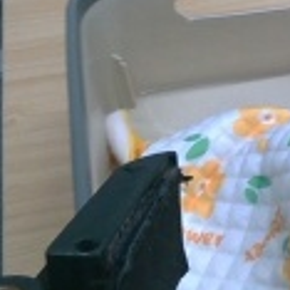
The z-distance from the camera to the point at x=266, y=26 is 33.4 centimeters.
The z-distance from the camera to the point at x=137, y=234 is 8.1 centimeters.
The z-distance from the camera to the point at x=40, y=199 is 32.5 centimeters.
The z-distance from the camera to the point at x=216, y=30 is 33.4 centimeters.
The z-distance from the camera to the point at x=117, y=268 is 7.4 centimeters.
